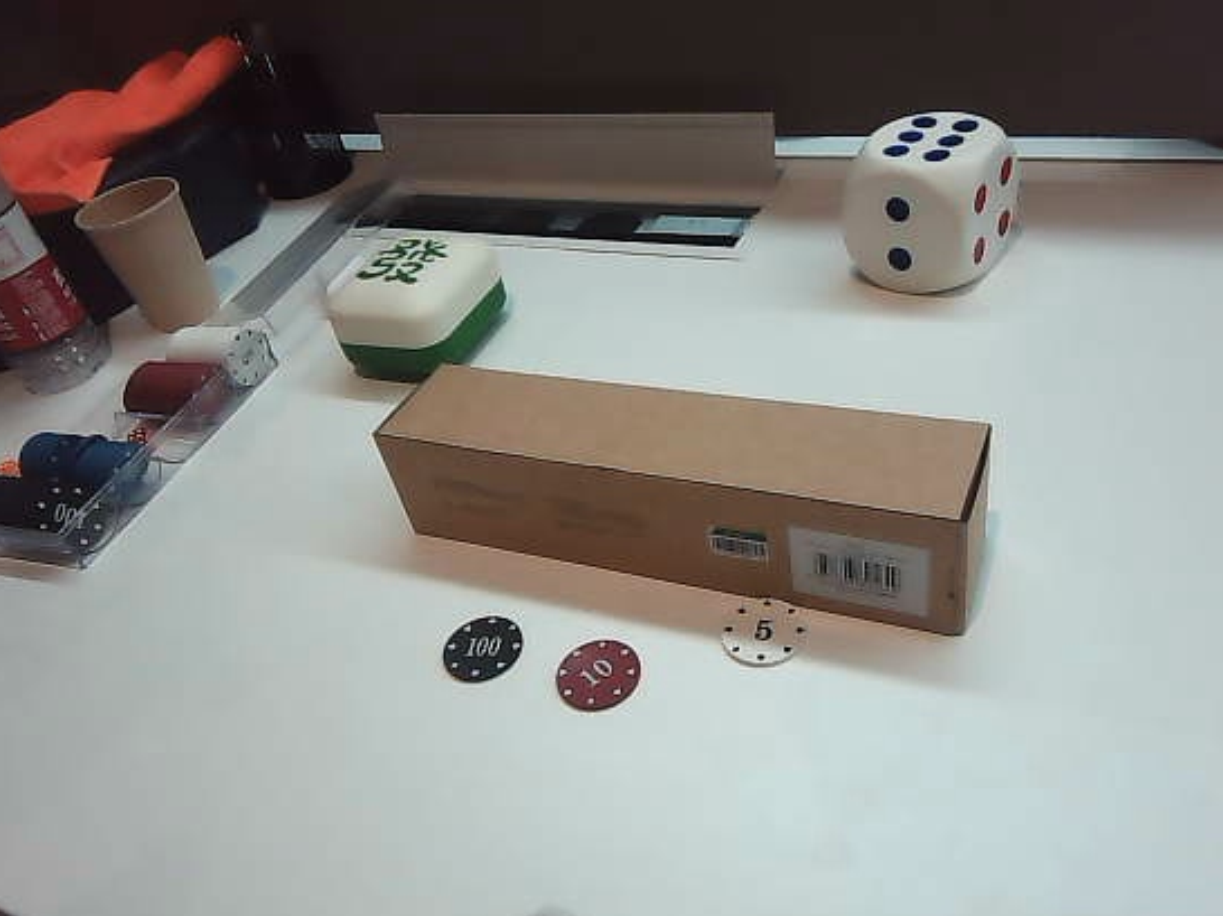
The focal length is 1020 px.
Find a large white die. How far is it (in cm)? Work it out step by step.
Position in the image: (932, 184)
Endpoints: (930, 113), (930, 292)
Size in pixels = 292 - 113 = 179 px
Actual size ≈ 10.9 cm
Distance from the camera = focal length × actual size / size in pixels = 1020 × 10.9 / 179 = 62.1 cm
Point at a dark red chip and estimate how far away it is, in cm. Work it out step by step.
Position in the image: (599, 673)
Endpoints: (555, 682), (639, 668)
Size in pixels = √((639 - 555)² + (682 - 668)²) = 85 px
Actual size ≈ 3.9 cm
Distance from the camera = focal length × actual size / size in pixels = 1020 × 3.9 / 85 = 46.8 cm
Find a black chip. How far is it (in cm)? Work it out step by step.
Position in the image: (480, 650)
Endpoints: (444, 649), (520, 649)
Size in pixels = 520 - 444 = 76 px
Actual size ≈ 3.8 cm
Distance from the camera = focal length × actual size / size in pixels = 1020 × 3.8 / 76 = 51.0 cm
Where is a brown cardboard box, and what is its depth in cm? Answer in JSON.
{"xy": [834, 509], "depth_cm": 41.9}
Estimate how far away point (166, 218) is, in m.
0.731
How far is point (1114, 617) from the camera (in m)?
0.432
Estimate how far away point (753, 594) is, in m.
0.474
